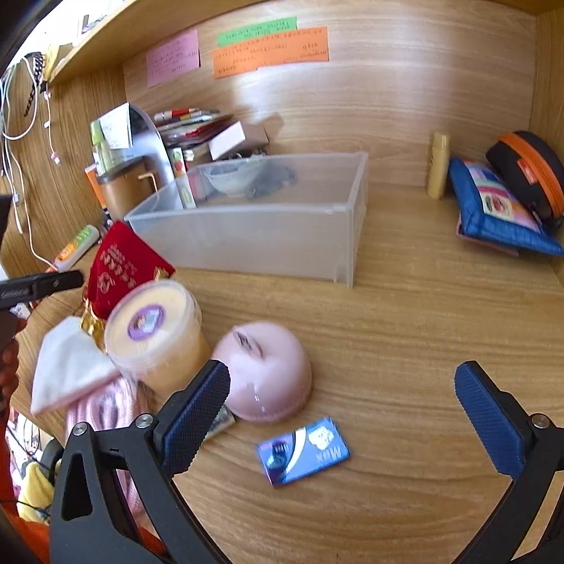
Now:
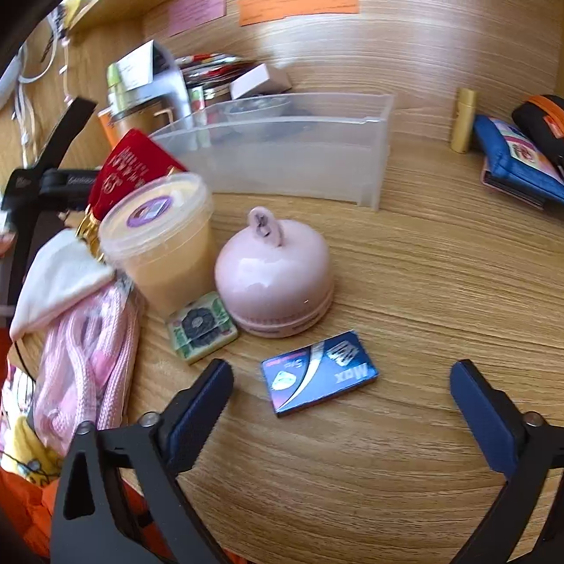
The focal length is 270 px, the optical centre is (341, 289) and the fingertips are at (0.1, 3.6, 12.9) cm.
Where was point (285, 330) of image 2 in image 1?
[273, 420]
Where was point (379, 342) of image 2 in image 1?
[353, 424]
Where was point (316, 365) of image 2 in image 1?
[301, 448]
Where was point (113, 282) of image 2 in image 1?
[121, 374]
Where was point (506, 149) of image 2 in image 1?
[479, 204]
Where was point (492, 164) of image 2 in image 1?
[464, 221]
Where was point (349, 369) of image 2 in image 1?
[326, 451]
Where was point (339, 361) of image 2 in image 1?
[318, 445]
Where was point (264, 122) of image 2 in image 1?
[241, 211]
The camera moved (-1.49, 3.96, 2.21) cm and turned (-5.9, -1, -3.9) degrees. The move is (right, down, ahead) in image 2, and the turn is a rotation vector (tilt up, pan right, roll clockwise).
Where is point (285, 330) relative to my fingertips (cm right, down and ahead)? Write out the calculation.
Same point in image 1: (273, 420)
Lens distortion: too large to triangulate
Estimated depth: about 12.9 cm
Right of the camera = (x - centre x) * depth / focal length = (285 - 341) * 12.9 / 270 = -2.7 cm
Down from the camera = (y - centre y) * depth / focal length = (330 - 289) * 12.9 / 270 = 2.0 cm
From the fingertips = (right, down, depth) - fingertips = (-2.7, 2.0, 12.9) - (0.1, 3.6, 12.9) = (-2.8, -1.6, 0.0) cm
Between the fingers? maybe
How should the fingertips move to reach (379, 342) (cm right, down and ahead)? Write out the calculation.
Same point in image 1: (353, 424)
Lens distortion: too large to triangulate
Estimated depth: about 13.5 cm
Right of the camera = (x - centre x) * depth / focal length = (379 - 341) * 13.5 / 270 = 1.9 cm
Down from the camera = (y - centre y) * depth / focal length = (342 - 289) * 13.5 / 270 = 2.6 cm
From the fingertips = (right, down, depth) - fingertips = (1.9, 2.6, 13.5) - (0.1, 3.6, 12.9) = (1.8, -1.0, 0.6) cm
Between the fingers? maybe
